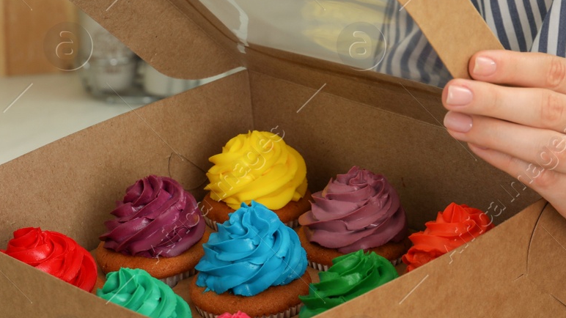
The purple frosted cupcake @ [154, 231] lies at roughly 789 mm from the camera.
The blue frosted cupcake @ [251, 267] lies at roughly 779 mm from the camera.
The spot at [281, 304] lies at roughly 803 mm from the camera.
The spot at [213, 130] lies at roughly 856 mm from the camera.
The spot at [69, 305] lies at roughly 608 mm from the camera.
